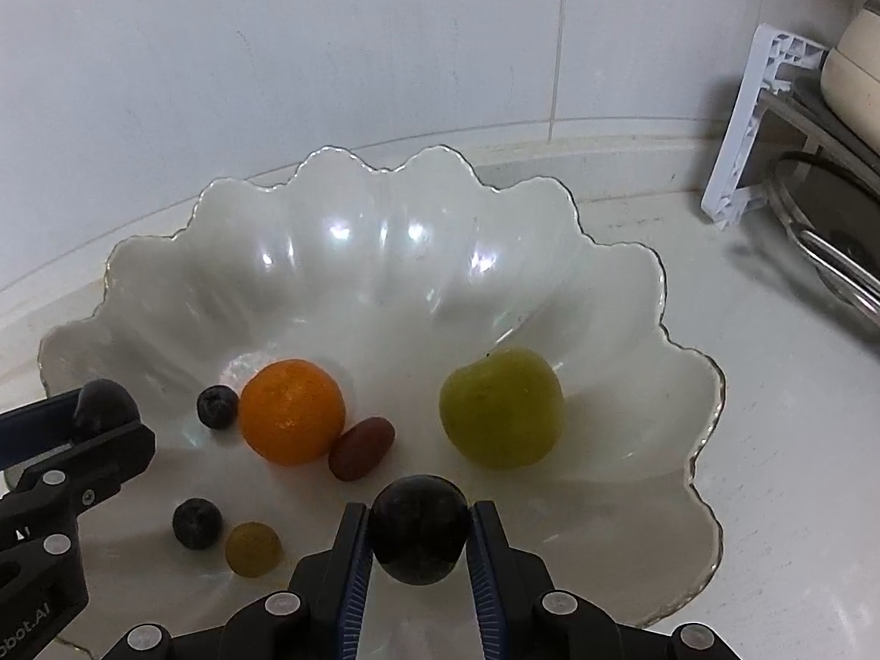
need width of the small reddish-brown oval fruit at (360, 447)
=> Approximately 20 millimeters.
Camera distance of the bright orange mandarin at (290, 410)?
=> Maybe 179 millimeters.
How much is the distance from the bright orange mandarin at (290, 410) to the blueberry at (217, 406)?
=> Around 52 millimeters, point to point.
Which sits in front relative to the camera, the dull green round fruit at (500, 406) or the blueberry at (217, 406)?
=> The dull green round fruit is closer to the camera.
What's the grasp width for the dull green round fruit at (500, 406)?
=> Maybe 48 millimeters.
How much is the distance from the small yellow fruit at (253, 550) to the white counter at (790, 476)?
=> Roughly 263 millimeters in a straight line.
